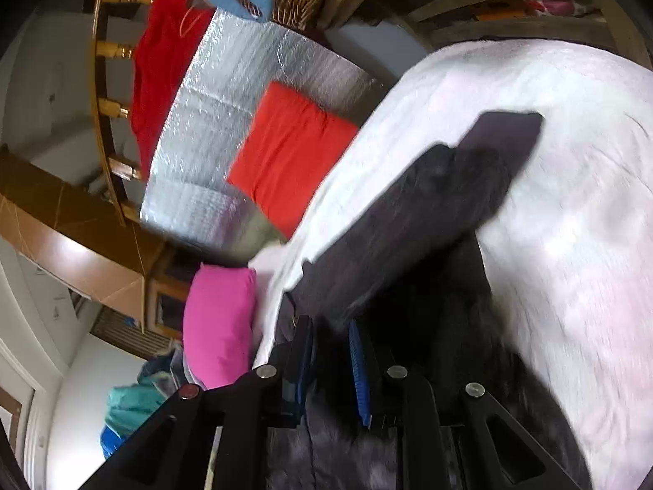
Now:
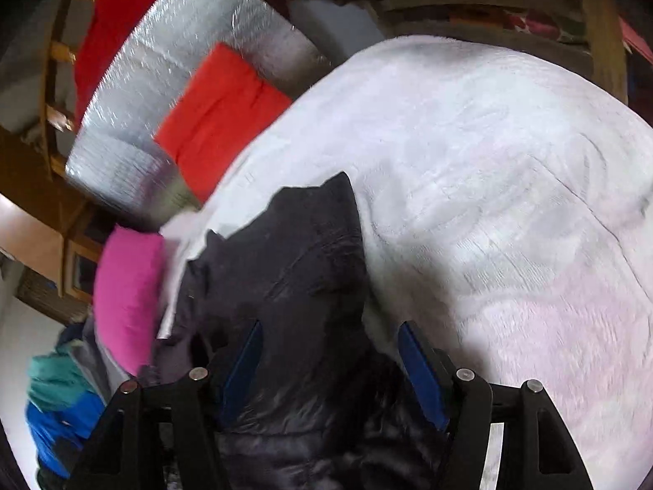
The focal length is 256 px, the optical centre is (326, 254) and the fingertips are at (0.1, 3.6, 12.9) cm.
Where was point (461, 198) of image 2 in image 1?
[541, 199]
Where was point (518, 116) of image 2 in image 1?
[573, 110]
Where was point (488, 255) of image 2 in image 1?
[573, 245]
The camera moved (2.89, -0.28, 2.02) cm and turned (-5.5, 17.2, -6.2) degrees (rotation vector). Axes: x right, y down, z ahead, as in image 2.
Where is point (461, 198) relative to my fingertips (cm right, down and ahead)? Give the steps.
Match in image 1: (541, 199)
Lens distortion: too large to triangulate
Estimated depth ≈ 17.5 cm
Right of the camera ≈ 10.4 cm
Down from the camera ≈ -4.3 cm
From the fingertips = (right, down, depth) − fingertips = (10.4, -4.3, 17.5) − (0.1, 3.6, 12.9) = (10.3, -7.9, 4.6) cm
Between the fingers? no
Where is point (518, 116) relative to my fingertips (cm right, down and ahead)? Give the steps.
Match in image 1: (573, 110)
Lens distortion: too large to triangulate
Estimated depth ≈ 15.5 cm
Right of the camera ≈ 17.1 cm
Down from the camera ≈ -12.3 cm
From the fingertips = (right, down, depth) − fingertips = (17.1, -12.3, 15.5) − (0.1, 3.6, 12.9) = (17.0, -15.9, 2.6) cm
Between the fingers? no
